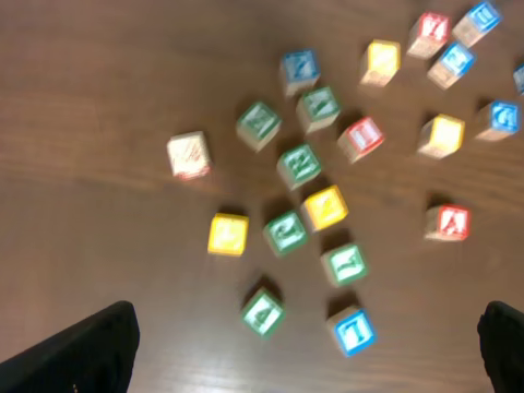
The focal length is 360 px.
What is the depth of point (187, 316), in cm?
32.4
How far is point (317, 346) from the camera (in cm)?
33.7
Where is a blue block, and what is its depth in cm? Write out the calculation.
Position in the image: (355, 334)
Endpoints: (339, 341), (371, 325)
Size in pixels = √((371 − 339)² + (341 − 325)²) = 36 px
Actual size ≈ 3.2 cm
Depth = focal length × actual size / size in pixels = 360 × 3.2 / 36 = 32.0 cm
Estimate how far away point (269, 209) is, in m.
0.35
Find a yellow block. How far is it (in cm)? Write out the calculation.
Position in the image: (326, 209)
Endpoints: (309, 216), (343, 199)
Size in pixels = √((343 − 309)² + (216 − 199)²) = 38 px
Actual size ≈ 3.6 cm
Depth = focal length × actual size / size in pixels = 360 × 3.6 / 38 = 34.1 cm
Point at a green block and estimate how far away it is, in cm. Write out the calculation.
Position in the image: (263, 311)
Endpoints: (248, 301), (277, 326)
Size in pixels = √((277 − 248)² + (326 − 301)²) = 38 px
Actual size ≈ 3.3 cm
Depth = focal length × actual size / size in pixels = 360 × 3.3 / 38 = 31.3 cm
